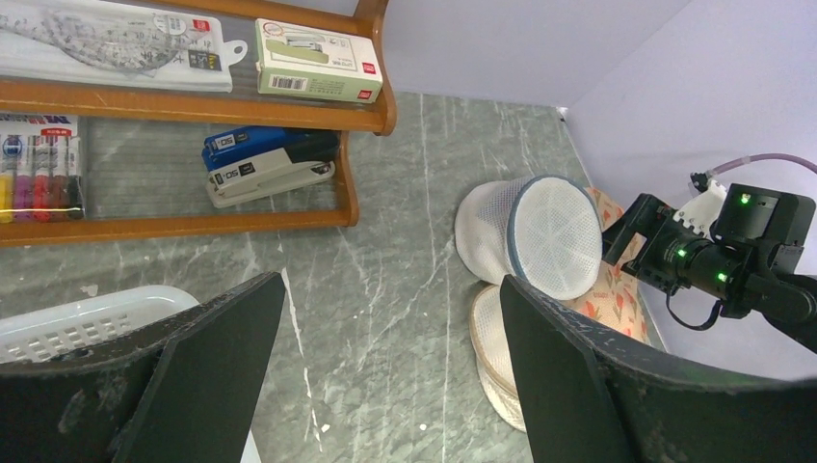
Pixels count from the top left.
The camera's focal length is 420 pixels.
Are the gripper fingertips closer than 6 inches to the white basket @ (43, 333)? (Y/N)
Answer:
N
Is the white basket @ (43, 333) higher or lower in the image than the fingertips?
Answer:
lower
